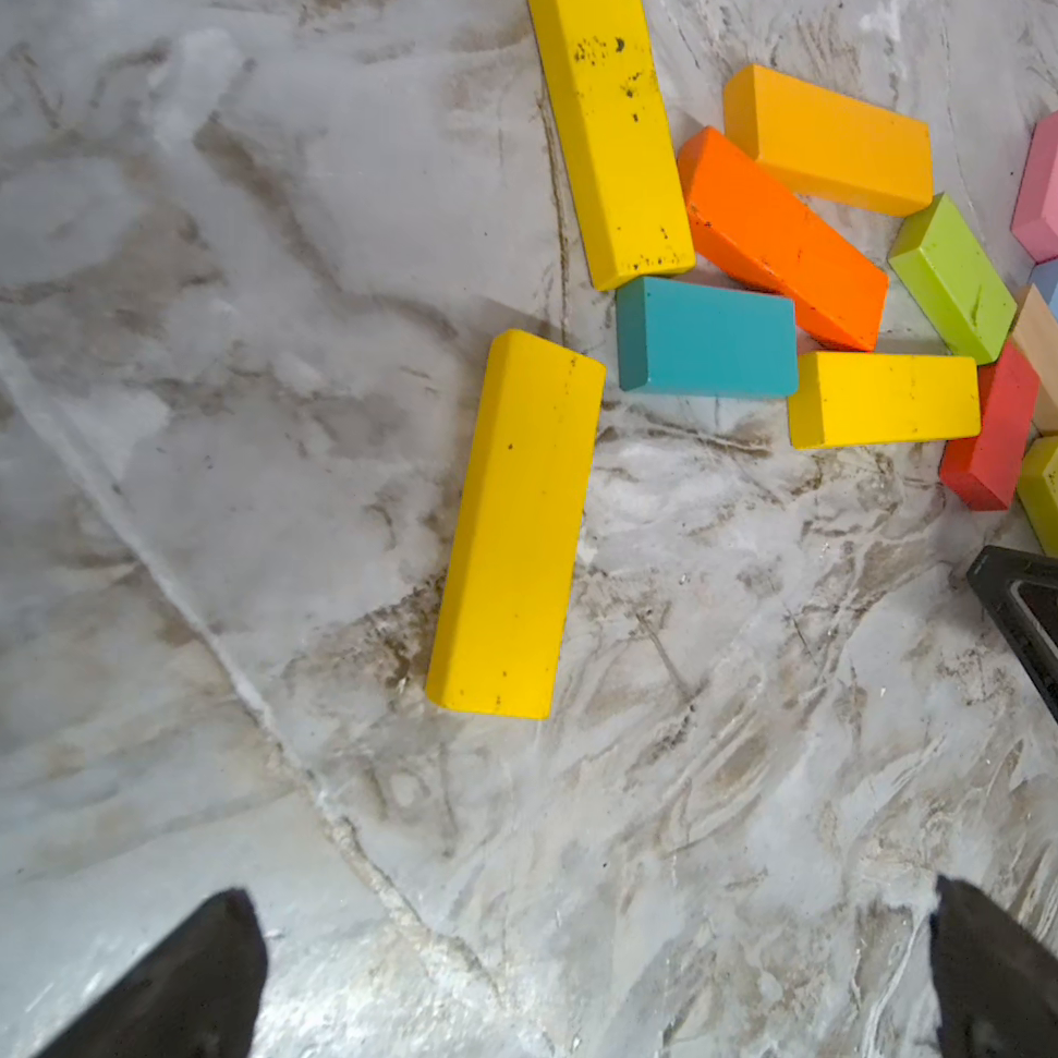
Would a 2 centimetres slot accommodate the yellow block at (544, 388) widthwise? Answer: No
